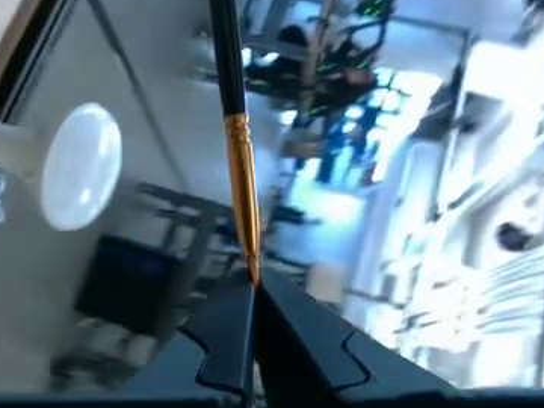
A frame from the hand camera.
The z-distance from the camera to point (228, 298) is 8.7 centimeters.
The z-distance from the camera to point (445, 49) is 432.6 centimeters.
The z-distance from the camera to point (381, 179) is 419.4 centimeters.
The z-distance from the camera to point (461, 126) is 426.7 centimeters.
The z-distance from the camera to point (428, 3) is 434.0 centimeters.
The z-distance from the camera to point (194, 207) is 322.9 centimeters.
